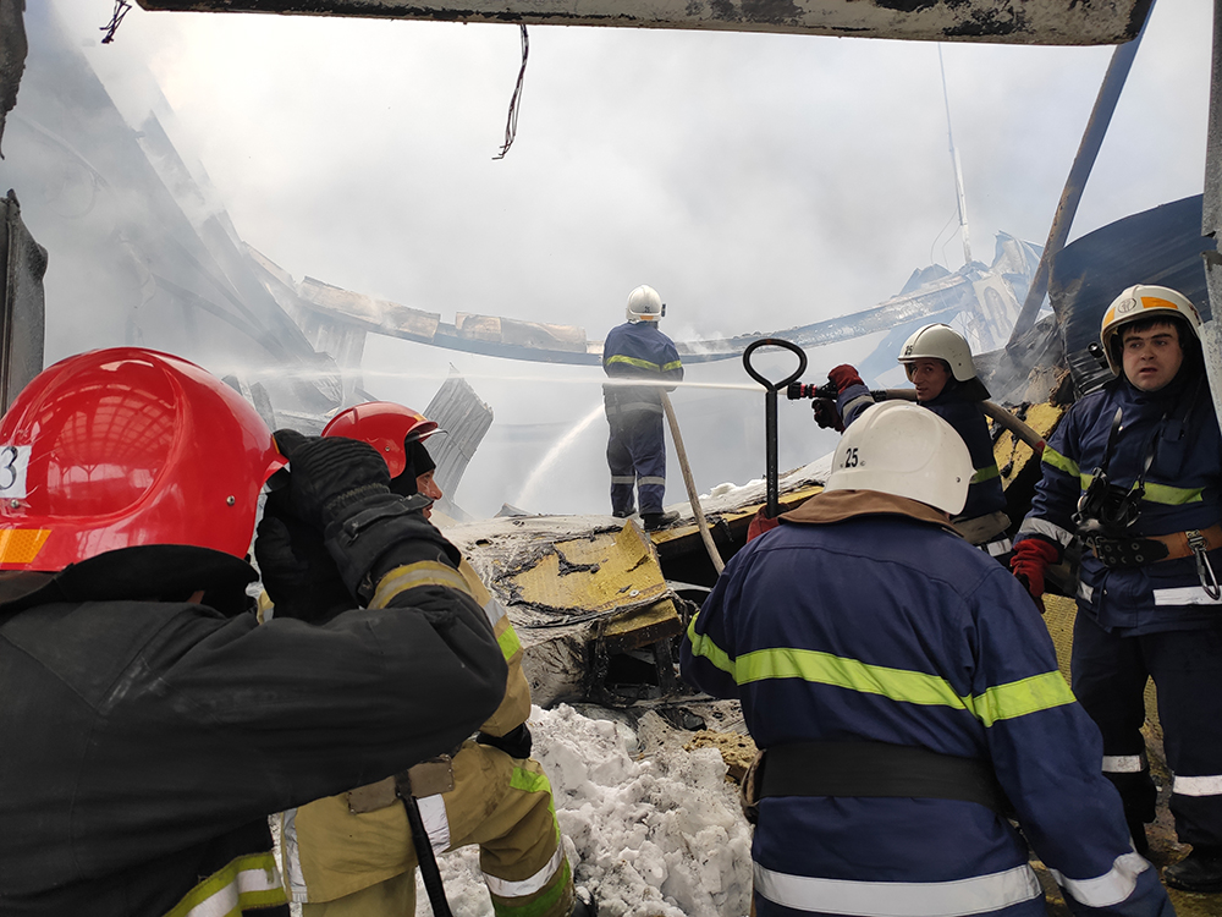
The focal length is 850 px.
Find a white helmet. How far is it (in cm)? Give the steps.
Position in the image: (903, 456)
Opposite edges: (840, 441), (974, 472)
Size in pixels = sqrt((974 - 840)^2 + (472 - 441)^2) = 138 px
Real size: about 24.7 cm
Distance = focal length * real size / size in pixels = 850 * 24.7 / 138 = 152.1 cm
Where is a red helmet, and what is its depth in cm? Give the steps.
Position in the image: (383, 429)
Opposite edges: (331, 419), (430, 435)
Size in pixels = sqrt((430 - 331)^2 + (435 - 419)^2) = 100 px
Real size: about 28.1 cm
Distance = focal length * real size / size in pixels = 850 * 28.1 / 100 = 238.8 cm
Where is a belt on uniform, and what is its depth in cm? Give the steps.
Position in the image: (878, 772)
Opposite edges: (760, 764), (1000, 784)
Size in pixels = sqrt((1000 - 760)^2 + (784 - 764)^2) = 241 px
Real size: about 37.5 cm
Distance = focal length * real size / size in pixels = 850 * 37.5 / 241 = 132.3 cm
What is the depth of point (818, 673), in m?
1.371
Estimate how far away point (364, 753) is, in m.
0.986
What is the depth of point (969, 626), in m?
1.311
